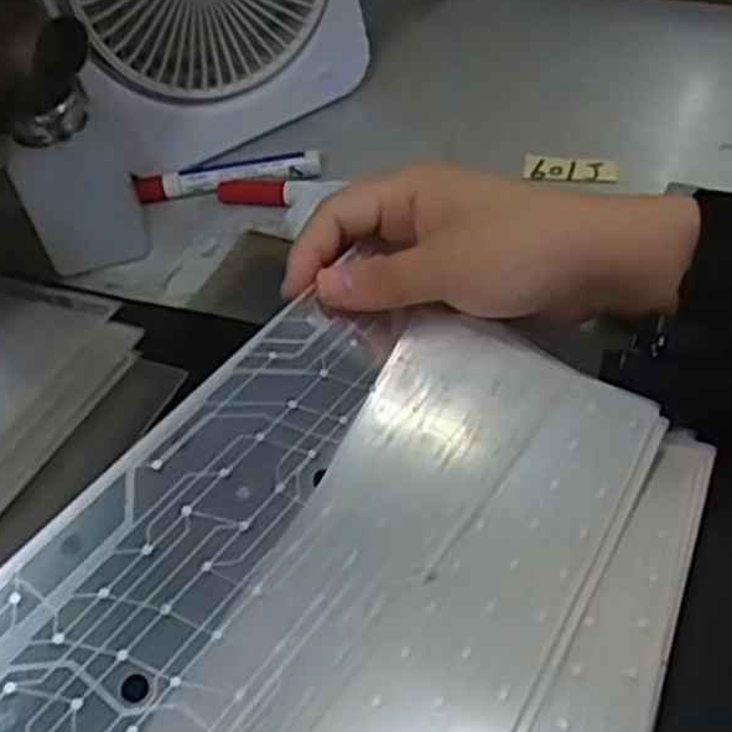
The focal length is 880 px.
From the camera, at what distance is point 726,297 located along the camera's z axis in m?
0.352

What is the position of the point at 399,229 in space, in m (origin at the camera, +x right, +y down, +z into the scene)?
(0.015, -0.059, 0.376)

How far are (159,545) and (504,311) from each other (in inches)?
6.28

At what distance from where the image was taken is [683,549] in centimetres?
32.8

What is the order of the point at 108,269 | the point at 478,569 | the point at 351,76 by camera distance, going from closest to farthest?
the point at 478,569 → the point at 108,269 → the point at 351,76

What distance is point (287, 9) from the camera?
56.1 cm

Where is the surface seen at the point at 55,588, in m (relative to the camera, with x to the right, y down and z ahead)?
(-0.102, 0.073, 0.307)

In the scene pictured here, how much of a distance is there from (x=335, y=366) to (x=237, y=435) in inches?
1.93

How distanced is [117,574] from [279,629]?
0.190 ft

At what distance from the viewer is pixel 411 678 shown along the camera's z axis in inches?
12.09

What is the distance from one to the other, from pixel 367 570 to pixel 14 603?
0.385 ft

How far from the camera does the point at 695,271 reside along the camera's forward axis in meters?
0.354

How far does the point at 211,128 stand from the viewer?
1.929ft

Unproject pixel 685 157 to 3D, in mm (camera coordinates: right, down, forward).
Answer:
(194, -126, 517)

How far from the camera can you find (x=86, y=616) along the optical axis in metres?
0.306

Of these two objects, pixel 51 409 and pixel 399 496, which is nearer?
pixel 399 496

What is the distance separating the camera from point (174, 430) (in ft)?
1.106

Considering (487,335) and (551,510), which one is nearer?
(551,510)

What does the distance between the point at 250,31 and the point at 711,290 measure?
34.6 cm

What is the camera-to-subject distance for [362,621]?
1.050 feet

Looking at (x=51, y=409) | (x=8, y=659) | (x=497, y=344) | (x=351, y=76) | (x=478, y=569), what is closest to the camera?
(x=8, y=659)

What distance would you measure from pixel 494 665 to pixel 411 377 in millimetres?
124

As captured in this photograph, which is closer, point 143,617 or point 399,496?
point 143,617
